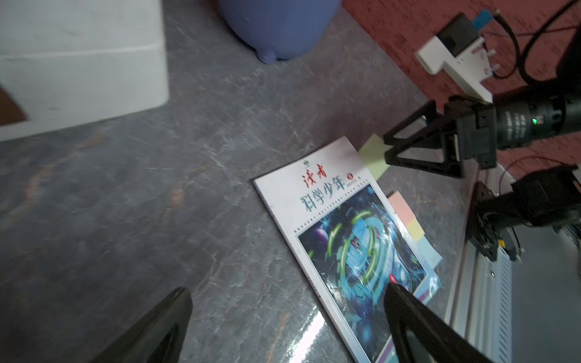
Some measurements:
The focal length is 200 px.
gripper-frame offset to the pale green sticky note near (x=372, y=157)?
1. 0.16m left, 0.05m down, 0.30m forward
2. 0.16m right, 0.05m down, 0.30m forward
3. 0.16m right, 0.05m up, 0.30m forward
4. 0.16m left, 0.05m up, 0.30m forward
2.
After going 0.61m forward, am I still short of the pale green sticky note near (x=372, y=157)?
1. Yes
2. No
2.
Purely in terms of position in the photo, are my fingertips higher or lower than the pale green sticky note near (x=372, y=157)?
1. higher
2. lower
2.
